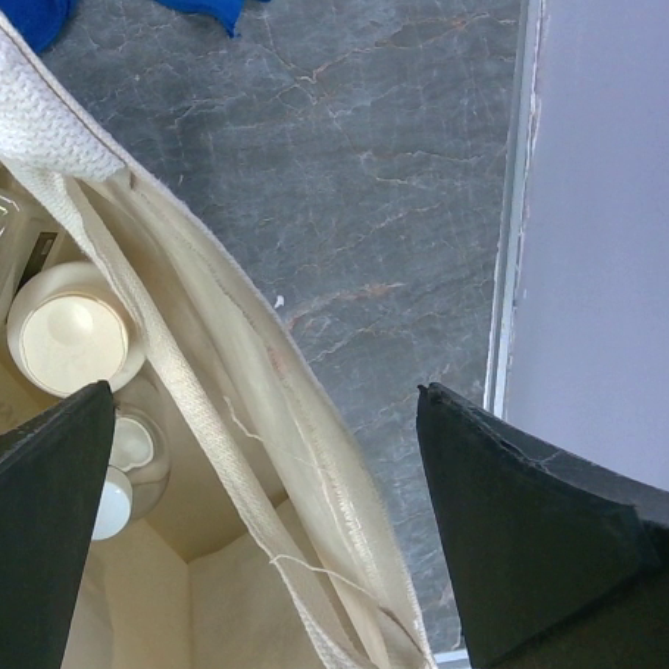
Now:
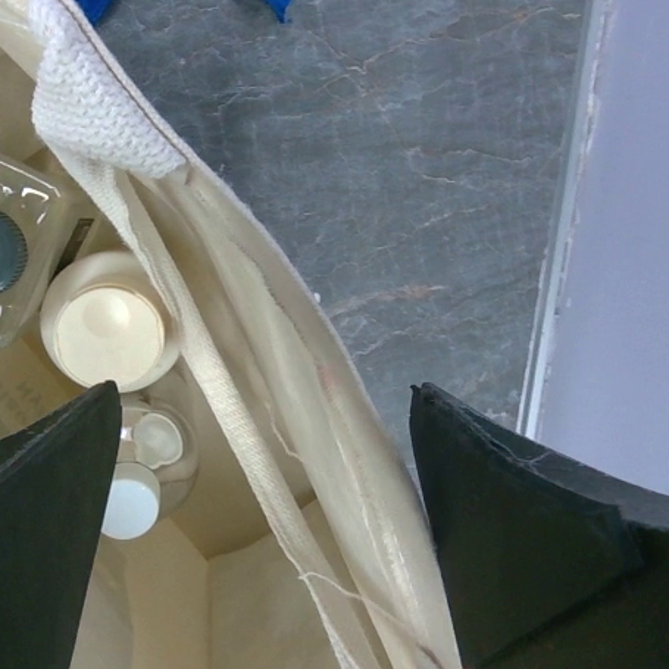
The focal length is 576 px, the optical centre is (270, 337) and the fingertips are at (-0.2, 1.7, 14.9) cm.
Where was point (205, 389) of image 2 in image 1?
[173, 391]
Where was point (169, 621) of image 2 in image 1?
[150, 622]
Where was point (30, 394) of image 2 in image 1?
[1, 408]
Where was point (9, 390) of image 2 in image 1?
out of view
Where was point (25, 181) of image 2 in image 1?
out of view
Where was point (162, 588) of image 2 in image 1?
[141, 591]
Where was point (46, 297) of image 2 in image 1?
[11, 309]
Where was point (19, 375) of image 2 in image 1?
out of view
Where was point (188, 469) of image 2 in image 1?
[160, 471]
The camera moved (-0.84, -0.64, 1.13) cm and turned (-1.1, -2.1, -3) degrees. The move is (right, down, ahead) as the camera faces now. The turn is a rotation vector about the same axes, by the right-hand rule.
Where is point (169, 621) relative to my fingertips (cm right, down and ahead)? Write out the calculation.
In image 1: (150, 622)
Lens distortion: small
With the camera's turn undone = (150, 622) rotated by (1.1, 2.1, 3) degrees = (159, 600)
Shift in y = 600 − 621 = -21 px
Pixels from centre = 600 − 337 = 263 px
Depth = (focal length × move down − pixels from centre × move ahead) ÷ shift = (576 × (-0.64) − 263 × 1.13) ÷ (-21) = (-368.64 − 297.19) ÷ (-21) = -665.83 ÷ (-21) = 31.7 cm
Right of the camera ≈ -5.6 cm
Down from the camera ≈ 15.8 cm
From the fingertips = (right, down, depth) − fingertips = (-5.6, 15.8, 31.7) − (-0.2, 1.7, 14.9) = (-5.4, 14.1, 16.8) cm
Would the fingertips close on that exact spot? no
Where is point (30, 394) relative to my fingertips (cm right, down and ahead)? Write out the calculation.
In image 1: (1, 408)
Lens distortion: small
With the camera's turn undone = (1, 408) rotated by (1.1, 2.1, 3) degrees = (24, 382)
Shift in y = 382 − 394 = -12 px
Pixels from centre = 382 − 337 = 45 px
Depth = (focal length × move down − pixels from centre × move ahead) ÷ shift = (576 × (-0.64) − 45 × 1.13) ÷ (-12) = (-368.64 − 50.85) ÷ (-12) = -419.49 ÷ (-12) = 35.0 cm
Right of the camera = (x − centre x) × depth ÷ focal length = (30 − 270) × 35.0 ÷ 576 = -14.6 cm
Down from the camera = (y − centre y) × depth ÷ focal length = (394 − 337) × 35.0 ÷ 576 = 3.5 cm
From the fingertips = (right, down, depth) − fingertips = (-14.6, 3.5, 35.0) − (-0.2, 1.7, 14.9) = (-14.4, 1.8, 20.1) cm
Would the fingertips close on that exact spot? no
